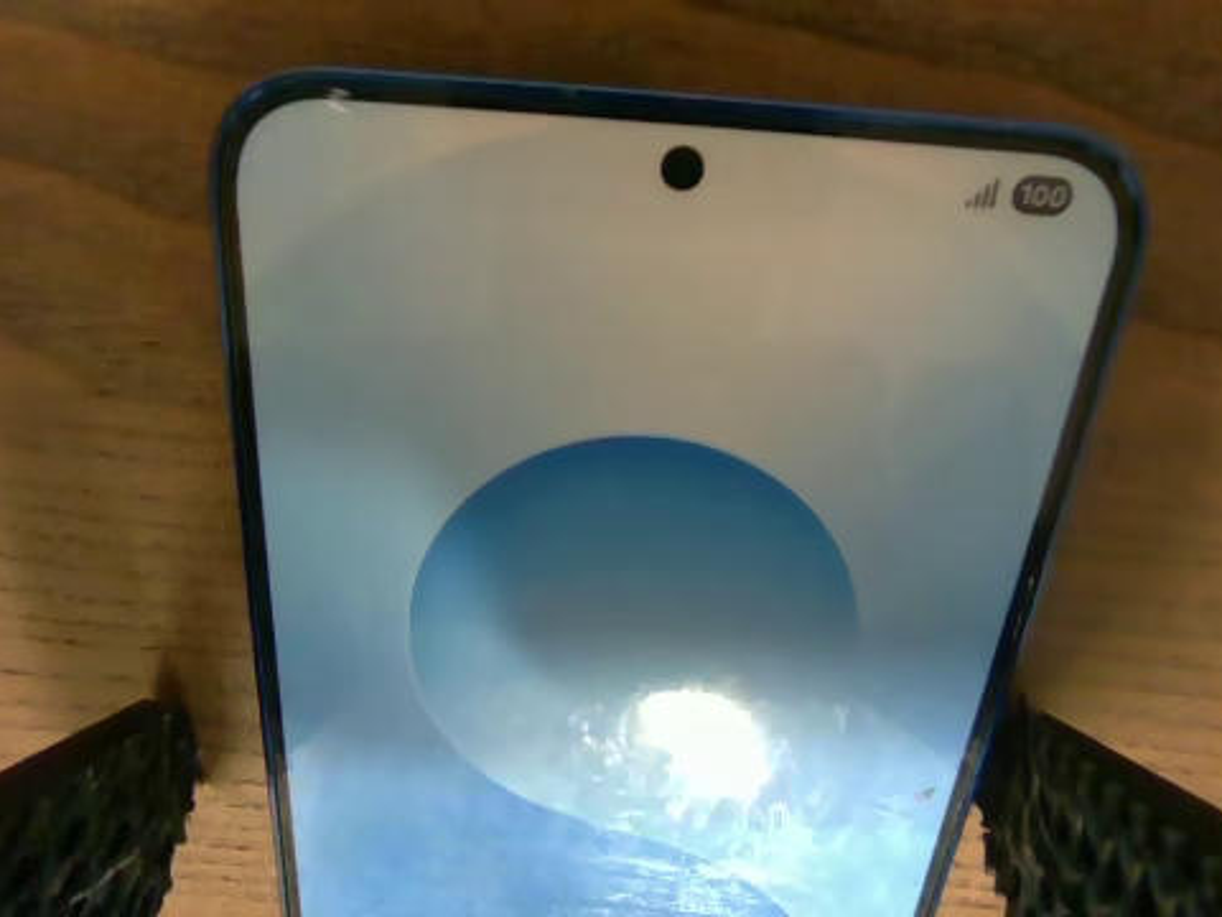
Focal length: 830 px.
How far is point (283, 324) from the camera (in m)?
0.071
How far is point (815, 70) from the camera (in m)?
0.070
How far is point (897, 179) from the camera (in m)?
0.066
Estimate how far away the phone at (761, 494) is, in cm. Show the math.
True size ≈ 7.7 cm
Endpoints: (243, 494), (1065, 494)
Size in the image = 1065 − 243 = 822 px
Depth = focal length × true size / size in the image = 830 × 7.7 / 822 = 7.8 cm
